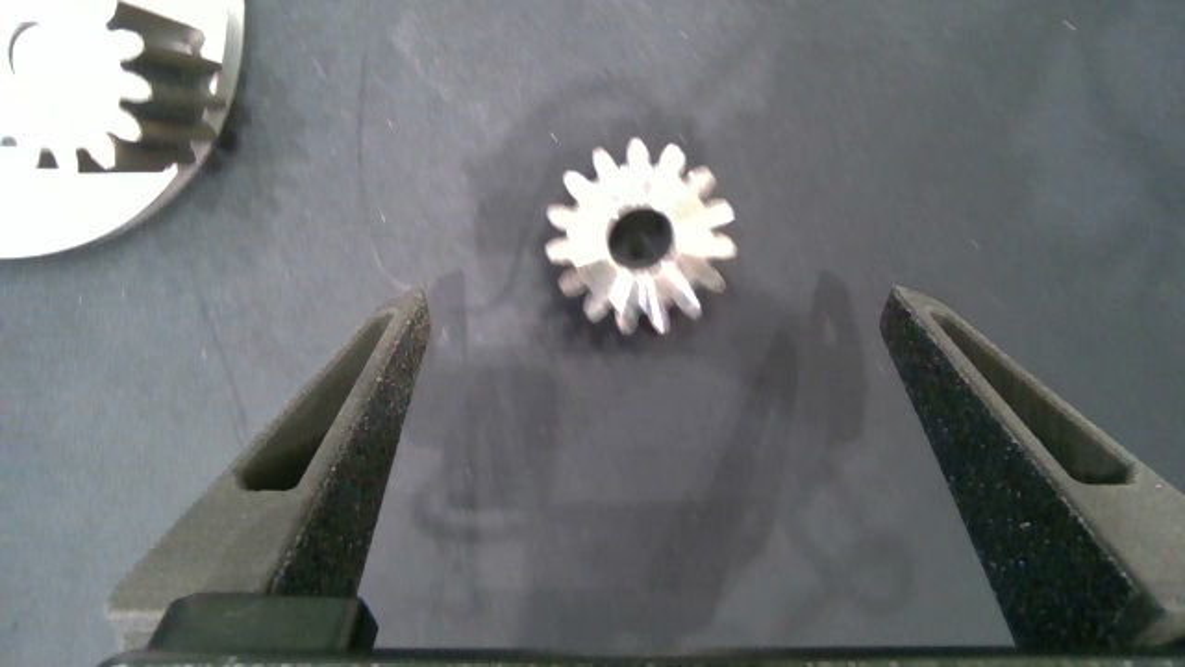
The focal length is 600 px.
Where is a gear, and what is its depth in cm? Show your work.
Position in the image: (639, 243)
Endpoints: (585, 292), (707, 170)
Size in the image = √((707 - 585)² + (292 - 170)²) = 173 px
Real size ≈ 3.8 cm
Depth = focal length × real size / size in the image = 600 × 3.8 / 173 = 13.2 cm
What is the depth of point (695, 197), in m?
0.131
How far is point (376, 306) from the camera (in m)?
0.164
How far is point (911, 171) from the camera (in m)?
0.153
